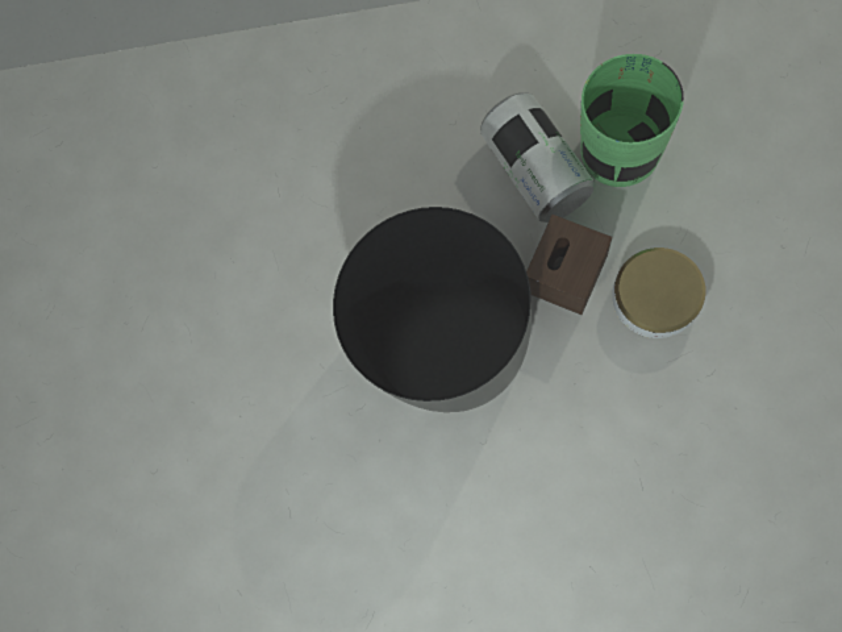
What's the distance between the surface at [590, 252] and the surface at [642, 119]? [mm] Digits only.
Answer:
182
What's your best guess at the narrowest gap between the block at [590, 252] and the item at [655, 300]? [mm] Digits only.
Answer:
17
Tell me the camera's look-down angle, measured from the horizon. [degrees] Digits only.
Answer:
74
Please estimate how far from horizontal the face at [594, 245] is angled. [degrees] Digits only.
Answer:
0
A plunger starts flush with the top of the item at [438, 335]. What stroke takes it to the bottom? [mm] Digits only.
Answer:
144
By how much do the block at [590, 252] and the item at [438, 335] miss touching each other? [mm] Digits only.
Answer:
6
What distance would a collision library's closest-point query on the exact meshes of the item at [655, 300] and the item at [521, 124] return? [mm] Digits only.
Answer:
77
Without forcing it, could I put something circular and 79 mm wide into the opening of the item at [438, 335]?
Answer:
yes
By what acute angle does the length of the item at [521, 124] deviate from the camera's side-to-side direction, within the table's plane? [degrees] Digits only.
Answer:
60
